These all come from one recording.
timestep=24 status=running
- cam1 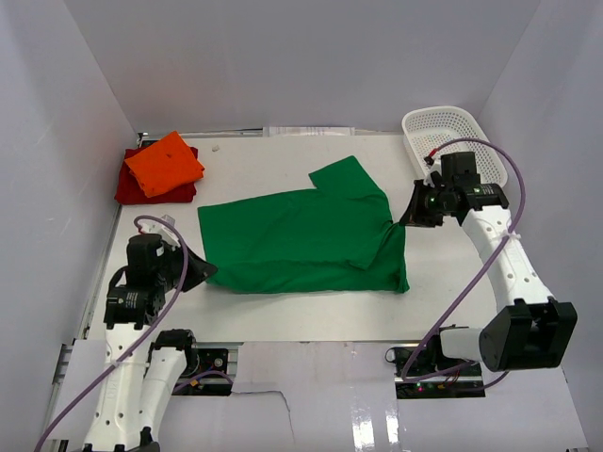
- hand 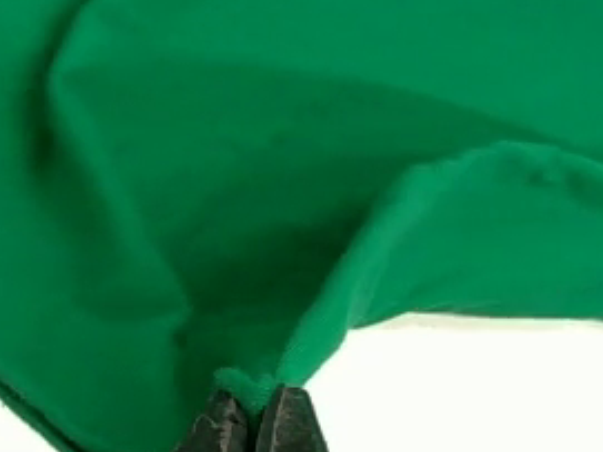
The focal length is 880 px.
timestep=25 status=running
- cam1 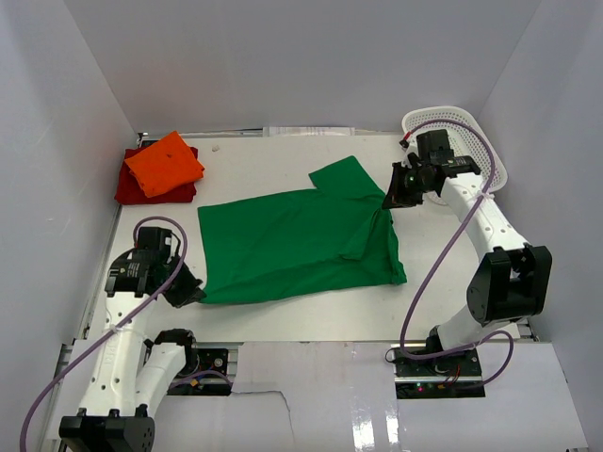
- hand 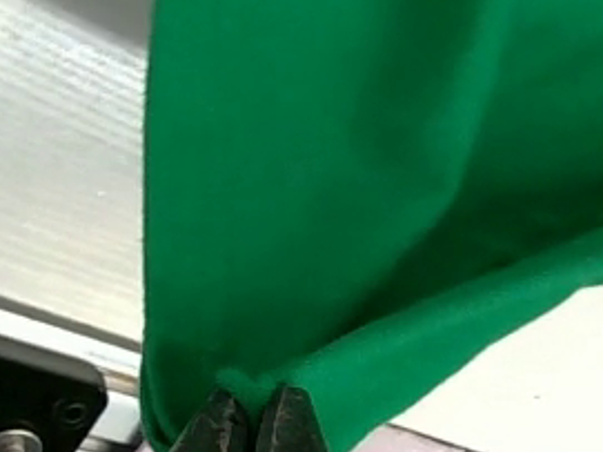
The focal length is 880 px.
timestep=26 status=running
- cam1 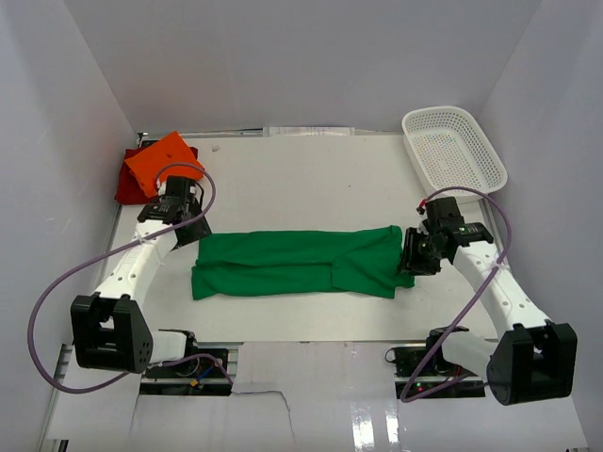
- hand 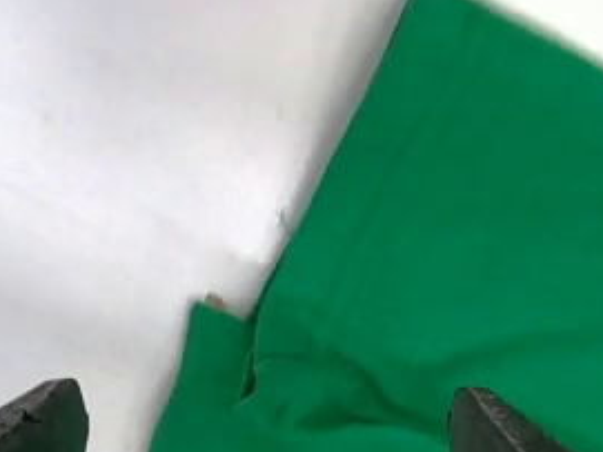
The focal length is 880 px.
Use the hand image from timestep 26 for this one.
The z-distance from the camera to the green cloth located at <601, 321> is 24.5 cm.
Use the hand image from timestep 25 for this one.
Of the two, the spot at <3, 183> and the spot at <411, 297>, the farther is the spot at <411, 297>.
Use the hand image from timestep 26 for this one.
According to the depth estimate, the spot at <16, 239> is 24.7 cm from the camera.
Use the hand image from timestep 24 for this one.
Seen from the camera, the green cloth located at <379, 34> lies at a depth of 35.5 cm.
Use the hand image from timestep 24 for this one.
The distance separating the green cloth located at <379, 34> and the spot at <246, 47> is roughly 6.4 cm.
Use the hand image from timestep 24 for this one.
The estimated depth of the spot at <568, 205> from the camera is 39.5 cm.
